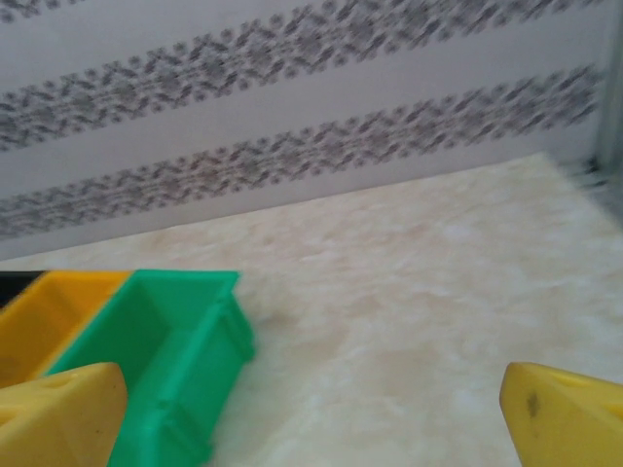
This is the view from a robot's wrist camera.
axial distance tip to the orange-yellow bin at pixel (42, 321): 22.6 cm.
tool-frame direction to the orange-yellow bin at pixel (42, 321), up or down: Down.
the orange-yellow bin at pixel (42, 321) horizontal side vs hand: Left.
